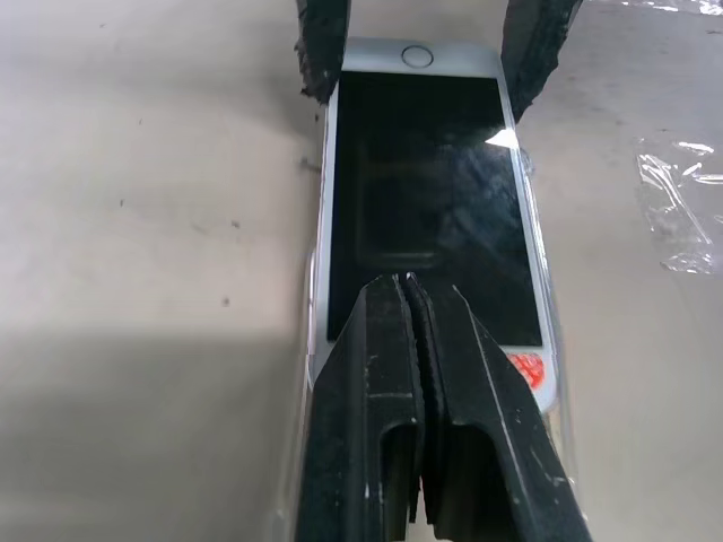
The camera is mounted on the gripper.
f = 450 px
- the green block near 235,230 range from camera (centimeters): not in the image
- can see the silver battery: false
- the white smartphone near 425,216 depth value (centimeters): 12
